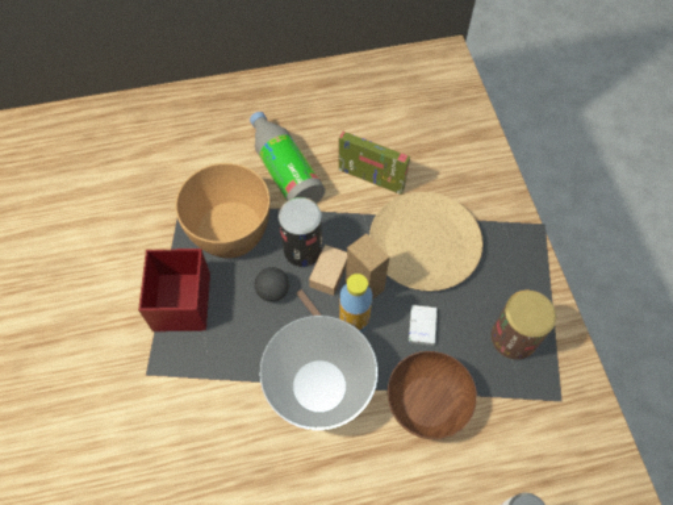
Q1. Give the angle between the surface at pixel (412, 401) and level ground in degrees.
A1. 0

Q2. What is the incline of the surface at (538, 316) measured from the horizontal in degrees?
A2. 0

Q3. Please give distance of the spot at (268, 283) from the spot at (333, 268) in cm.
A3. 11.1

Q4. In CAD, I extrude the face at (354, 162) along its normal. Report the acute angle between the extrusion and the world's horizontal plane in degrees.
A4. 0

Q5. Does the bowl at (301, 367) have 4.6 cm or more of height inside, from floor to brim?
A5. Yes.

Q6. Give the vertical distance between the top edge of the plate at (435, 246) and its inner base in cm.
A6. 1.5

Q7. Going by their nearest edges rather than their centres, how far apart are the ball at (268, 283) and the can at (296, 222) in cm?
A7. 2.9

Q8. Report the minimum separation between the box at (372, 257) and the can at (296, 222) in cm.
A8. 6.1

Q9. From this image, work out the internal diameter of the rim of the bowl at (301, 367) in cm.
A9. 16.7

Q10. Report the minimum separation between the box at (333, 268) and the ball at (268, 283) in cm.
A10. 3.2

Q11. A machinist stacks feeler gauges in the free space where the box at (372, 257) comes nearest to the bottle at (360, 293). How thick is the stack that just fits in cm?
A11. 1.1

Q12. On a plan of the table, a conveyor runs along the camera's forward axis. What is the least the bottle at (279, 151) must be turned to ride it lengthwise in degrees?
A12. 30

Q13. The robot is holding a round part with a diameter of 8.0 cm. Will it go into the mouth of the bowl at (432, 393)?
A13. Yes.

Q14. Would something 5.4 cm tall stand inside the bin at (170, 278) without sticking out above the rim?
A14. Yes.

